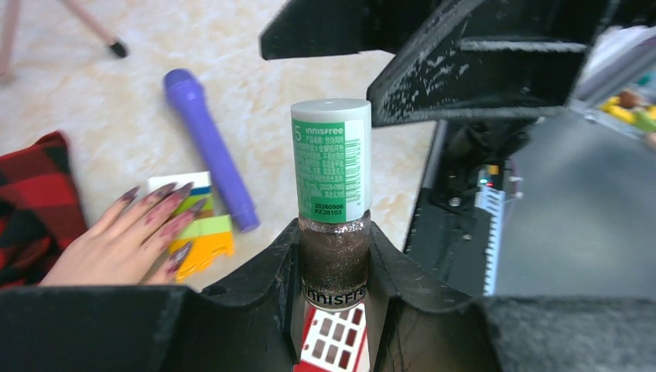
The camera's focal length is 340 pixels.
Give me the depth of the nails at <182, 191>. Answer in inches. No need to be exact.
Roughly 14 inches.
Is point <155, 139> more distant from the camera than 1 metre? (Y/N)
N
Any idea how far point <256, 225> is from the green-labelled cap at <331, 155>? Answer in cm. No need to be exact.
Looks like 32 centimetres.
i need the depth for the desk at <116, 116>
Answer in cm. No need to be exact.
43 centimetres from the camera.
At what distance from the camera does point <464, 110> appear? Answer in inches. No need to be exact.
Somewhere near 5 inches.
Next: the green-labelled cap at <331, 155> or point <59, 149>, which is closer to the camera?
Should be the green-labelled cap at <331, 155>.
